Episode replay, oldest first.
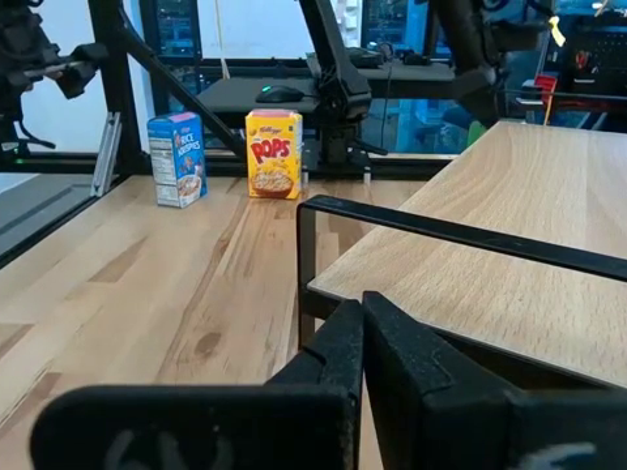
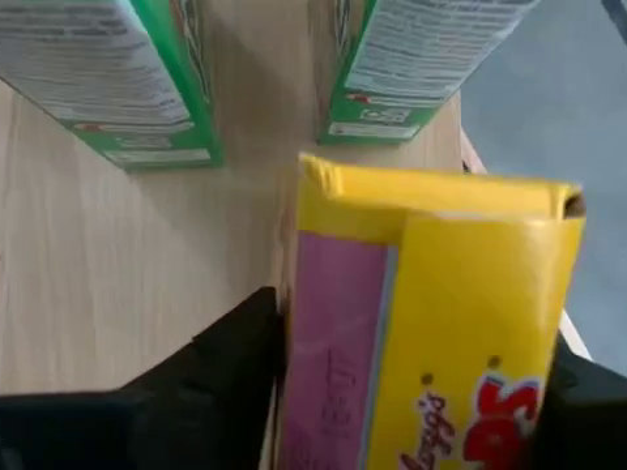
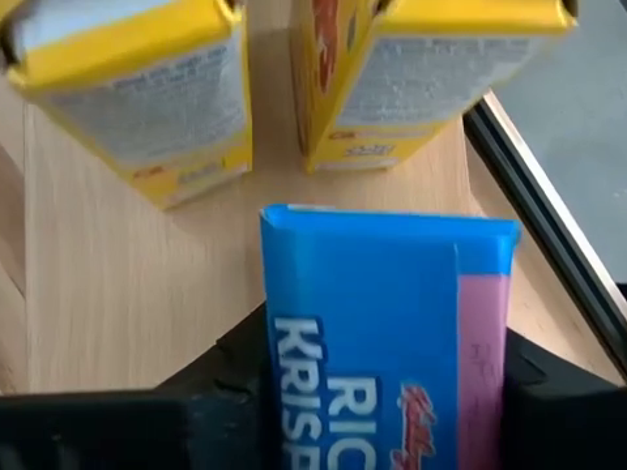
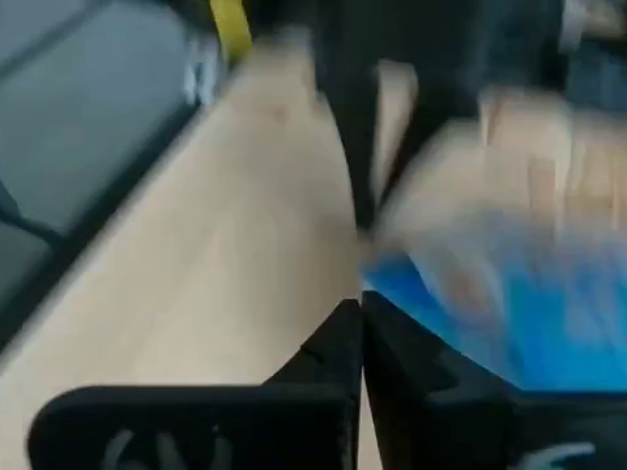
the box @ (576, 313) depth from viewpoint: 198 millimetres
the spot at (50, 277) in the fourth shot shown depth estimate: 205 millimetres
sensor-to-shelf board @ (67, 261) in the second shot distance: 168 millimetres
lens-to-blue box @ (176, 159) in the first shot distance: 585 millimetres
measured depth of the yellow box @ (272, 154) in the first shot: 624 millimetres
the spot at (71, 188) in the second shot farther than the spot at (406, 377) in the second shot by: 111 millimetres
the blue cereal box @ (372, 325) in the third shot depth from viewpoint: 60 millimetres
